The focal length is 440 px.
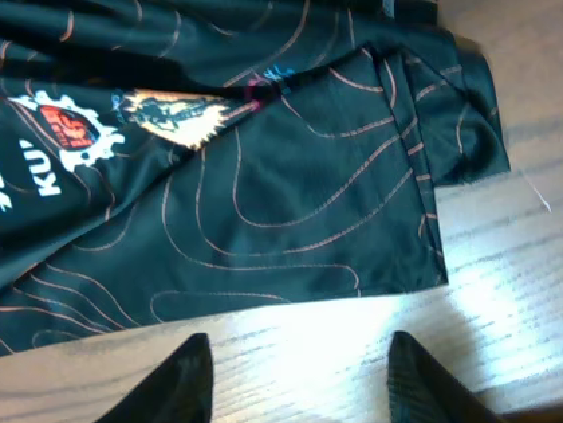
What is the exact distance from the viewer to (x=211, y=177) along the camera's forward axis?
202mm

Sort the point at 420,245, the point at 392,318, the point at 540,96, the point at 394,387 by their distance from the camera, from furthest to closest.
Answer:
the point at 392,318 > the point at 420,245 > the point at 540,96 > the point at 394,387

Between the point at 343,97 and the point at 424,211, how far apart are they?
6.3cm

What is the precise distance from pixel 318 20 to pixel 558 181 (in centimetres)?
12.2

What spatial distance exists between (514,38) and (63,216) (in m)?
0.224

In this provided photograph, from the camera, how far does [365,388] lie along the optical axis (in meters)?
0.243

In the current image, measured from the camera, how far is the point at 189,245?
0.725 ft

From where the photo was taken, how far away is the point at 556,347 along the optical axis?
212 mm

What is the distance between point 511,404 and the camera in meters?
0.230

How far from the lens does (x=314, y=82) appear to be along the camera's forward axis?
17.4 cm

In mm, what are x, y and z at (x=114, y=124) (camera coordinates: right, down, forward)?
(-73, -39, 195)

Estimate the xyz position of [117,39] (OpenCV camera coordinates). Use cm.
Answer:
(-6.9, -7.3, 18.5)

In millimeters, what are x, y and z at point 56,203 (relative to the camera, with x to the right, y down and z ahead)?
(-115, -4, 227)

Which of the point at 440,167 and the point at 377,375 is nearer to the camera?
the point at 440,167

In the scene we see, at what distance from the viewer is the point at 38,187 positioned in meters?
0.223

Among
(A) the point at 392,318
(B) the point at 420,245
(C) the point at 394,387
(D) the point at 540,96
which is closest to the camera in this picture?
(C) the point at 394,387

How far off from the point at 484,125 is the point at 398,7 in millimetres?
57

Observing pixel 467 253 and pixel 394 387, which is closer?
pixel 394 387

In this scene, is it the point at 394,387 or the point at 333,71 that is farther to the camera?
the point at 333,71

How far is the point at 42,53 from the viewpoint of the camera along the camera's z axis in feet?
0.628

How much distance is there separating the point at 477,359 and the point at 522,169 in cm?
10.3

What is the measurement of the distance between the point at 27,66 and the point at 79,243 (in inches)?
3.55

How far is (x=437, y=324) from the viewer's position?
219 mm
